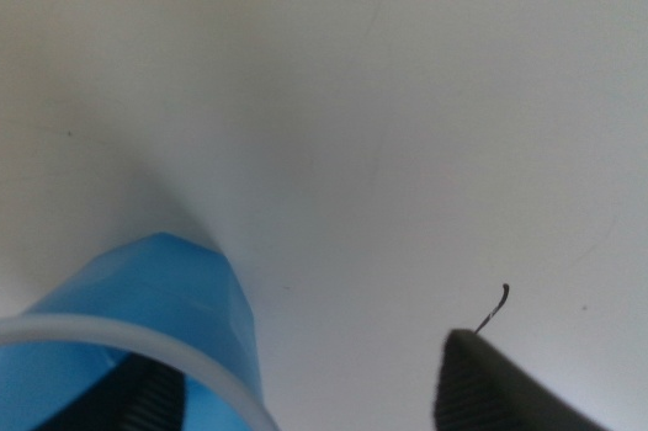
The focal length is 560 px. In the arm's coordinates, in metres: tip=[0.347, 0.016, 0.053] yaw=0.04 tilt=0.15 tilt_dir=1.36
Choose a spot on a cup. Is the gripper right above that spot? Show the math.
Cup: pixel (160, 296)
Going straight down, the gripper lands at: (297, 310)
Gap right in the image ≈ -0.034 m
Gap up in the image ≈ 0.012 m
Image right, in the arm's axes = (cos(yaw), sin(yaw)) = (cos(0.04), sin(0.04)) = (0.999, 0.040)
Image up, in the arm's axes = (-sin(yaw), cos(yaw)) = (-0.040, 0.999)
Move = gap right × image right + gap up × image up = -0.034 × (0.999, 0.040) + 0.012 × (-0.040, 0.999) = (-0.034, 0.011) m
New position = tip + move = (0.347, 0.016) + (-0.034, 0.011) = (0.313, 0.027) m
Distance to move = √((-0.034)² + 0.011²) = 0.036 m
Lined up (within 0.02 m)? 0.036 ≥ 0.02, so no
